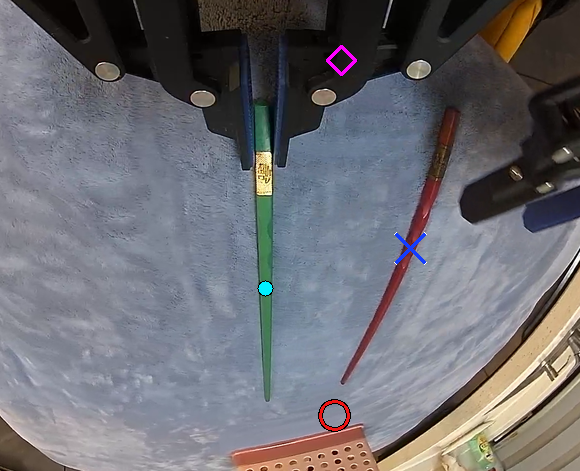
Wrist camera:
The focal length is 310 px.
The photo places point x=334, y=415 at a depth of 0.319m.
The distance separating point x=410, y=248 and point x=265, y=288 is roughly 0.091m.
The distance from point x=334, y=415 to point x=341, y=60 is 0.363m.
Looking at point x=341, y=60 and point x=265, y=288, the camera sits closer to point x=341, y=60.
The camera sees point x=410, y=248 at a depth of 0.179m.
